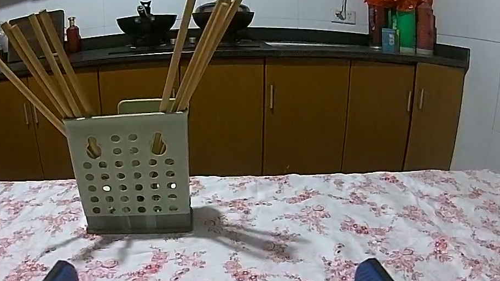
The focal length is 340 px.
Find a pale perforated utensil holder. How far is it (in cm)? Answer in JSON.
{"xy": [133, 191], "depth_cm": 36.9}
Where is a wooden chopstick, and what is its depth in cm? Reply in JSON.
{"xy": [15, 80], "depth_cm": 29.6}
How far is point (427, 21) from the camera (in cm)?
162.7
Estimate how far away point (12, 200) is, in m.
0.458
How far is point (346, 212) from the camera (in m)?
0.427
